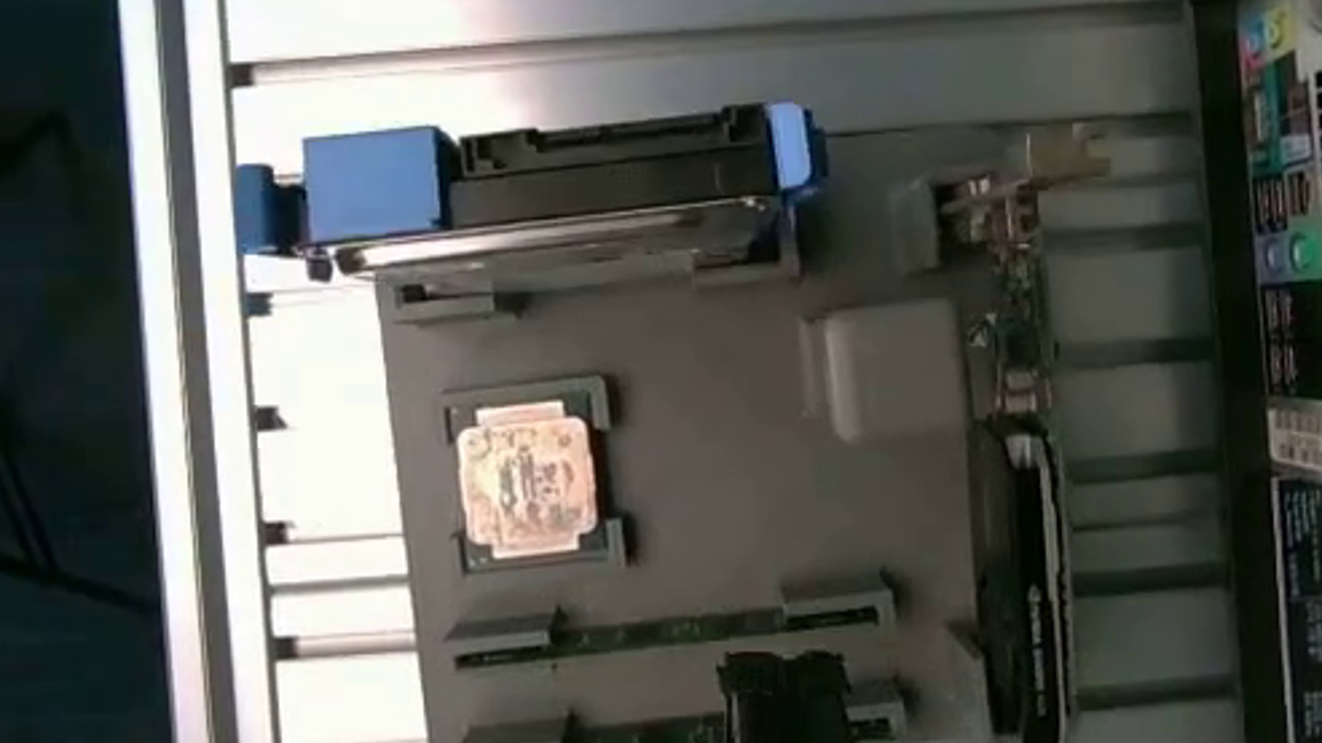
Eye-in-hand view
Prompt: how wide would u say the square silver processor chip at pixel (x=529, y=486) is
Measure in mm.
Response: 43mm.

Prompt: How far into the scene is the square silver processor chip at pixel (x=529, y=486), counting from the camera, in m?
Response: 0.343m.

